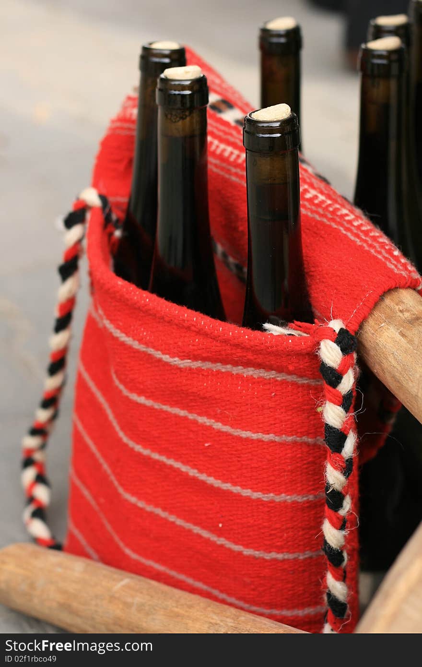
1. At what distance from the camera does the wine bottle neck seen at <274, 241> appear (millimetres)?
638
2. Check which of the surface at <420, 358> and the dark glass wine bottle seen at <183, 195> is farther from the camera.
dark glass wine bottle seen at <183, 195>
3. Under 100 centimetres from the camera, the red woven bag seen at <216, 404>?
yes
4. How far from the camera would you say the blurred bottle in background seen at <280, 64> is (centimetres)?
79.7
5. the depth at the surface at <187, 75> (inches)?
25.3
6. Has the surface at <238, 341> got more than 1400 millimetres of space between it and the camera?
no
